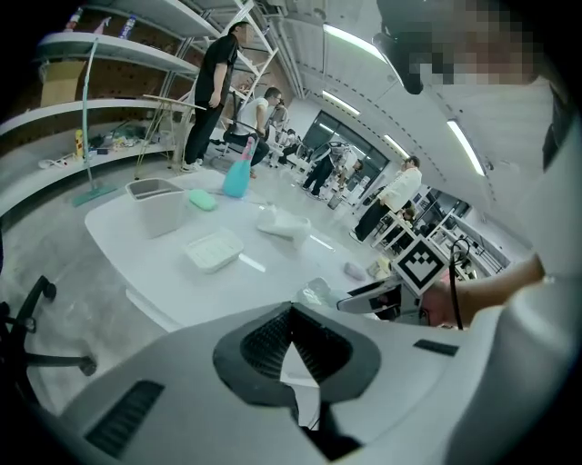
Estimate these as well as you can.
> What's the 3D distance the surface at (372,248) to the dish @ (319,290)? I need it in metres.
2.713 metres
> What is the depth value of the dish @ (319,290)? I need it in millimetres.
301 millimetres
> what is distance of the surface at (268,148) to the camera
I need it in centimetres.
166.4 centimetres
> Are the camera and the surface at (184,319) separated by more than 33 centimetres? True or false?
false
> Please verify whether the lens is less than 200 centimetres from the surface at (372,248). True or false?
false
